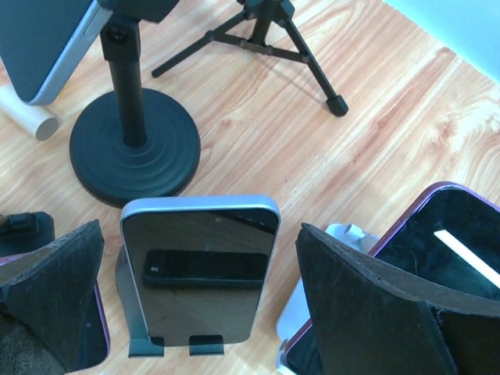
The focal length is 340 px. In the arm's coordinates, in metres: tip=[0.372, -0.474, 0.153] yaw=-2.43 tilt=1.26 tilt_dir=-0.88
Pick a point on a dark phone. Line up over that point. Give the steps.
Dark phone: at (176, 269)
Spot straight below the gripper: (199, 230)
Offset right in the image ≈ -0.009 m
Offset up in the image ≈ -0.013 m
Image right, in the arm's axes = (cos(yaw), sin(yaw)) = (cos(-2.43), sin(-2.43)) = (-0.757, -0.653)
Image up, in the arm's axes = (-sin(yaw), cos(yaw)) = (0.653, -0.757)
Move = offset right × image right + offset up × image up = -0.009 × (-0.757, -0.653) + (-0.013) × (0.653, -0.757) = (-0.002, 0.016) m
Goal = tip + move = (0.372, -0.474) + (-0.002, 0.016) = (0.370, -0.458) m
Distance to move = √((-0.002)² + 0.016²) = 0.016 m
Lined up to begin with (within 0.02 m)? 0.016 < 0.02, so yes
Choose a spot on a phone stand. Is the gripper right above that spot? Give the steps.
Phone stand: at (135, 144)
Spot straight below the gripper: (199, 230)
Offset right in the image ≈ -0.045 m
Offset up in the image ≈ 0.097 m
Image right, in the arm's axes = (cos(yaw), sin(yaw)) = (cos(-2.43), sin(-2.43)) = (-0.757, -0.653)
Image up, in the arm's axes = (-sin(yaw), cos(yaw)) = (0.653, -0.757)
Move = offset right × image right + offset up × image up = -0.045 × (-0.757, -0.653) + 0.097 × (0.653, -0.757) = (0.097, -0.044) m
Goal = tip + move = (0.372, -0.474) + (0.097, -0.044) = (0.469, -0.518) m
Distance to move = √(0.097² + (-0.044)²) = 0.107 m
Lined up (within 0.02 m)? 0.107 ≥ 0.02, so no
